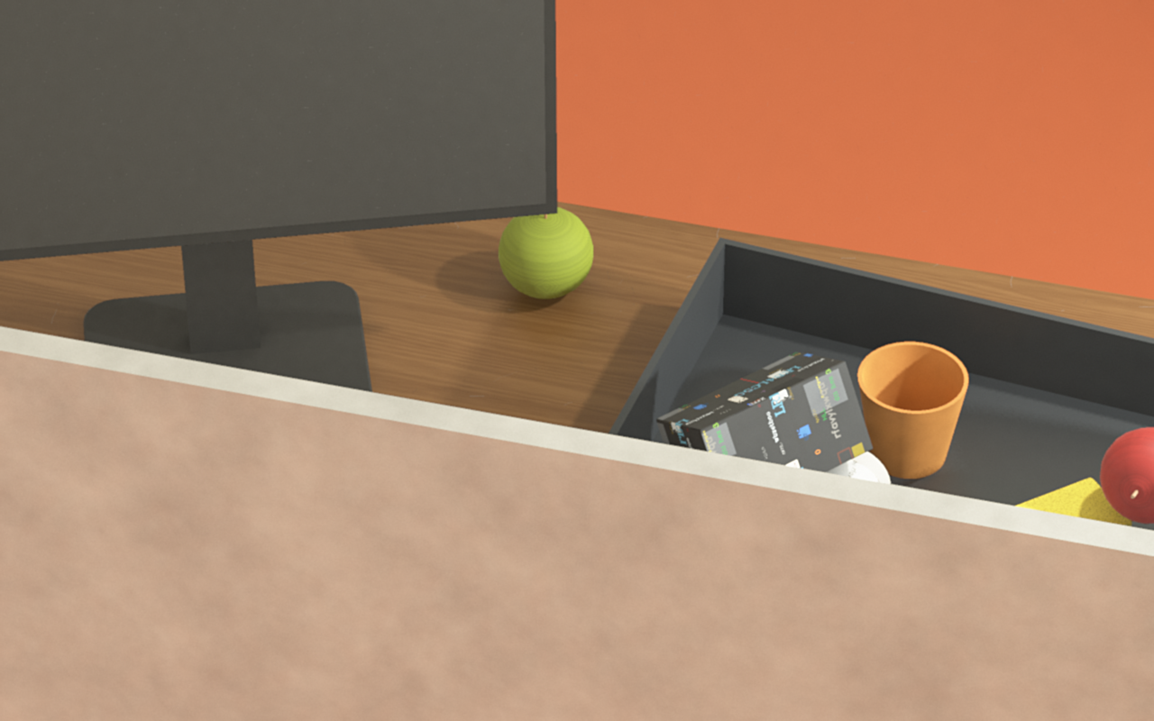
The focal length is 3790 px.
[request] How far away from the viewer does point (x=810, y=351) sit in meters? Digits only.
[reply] 2.99
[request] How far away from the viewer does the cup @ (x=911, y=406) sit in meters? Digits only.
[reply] 2.91
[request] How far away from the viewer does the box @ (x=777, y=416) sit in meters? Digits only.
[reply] 2.73
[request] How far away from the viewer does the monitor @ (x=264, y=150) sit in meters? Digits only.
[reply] 2.85
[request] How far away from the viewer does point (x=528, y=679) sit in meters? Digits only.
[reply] 2.23
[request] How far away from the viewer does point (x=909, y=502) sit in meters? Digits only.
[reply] 2.07
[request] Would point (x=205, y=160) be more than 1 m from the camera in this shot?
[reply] yes
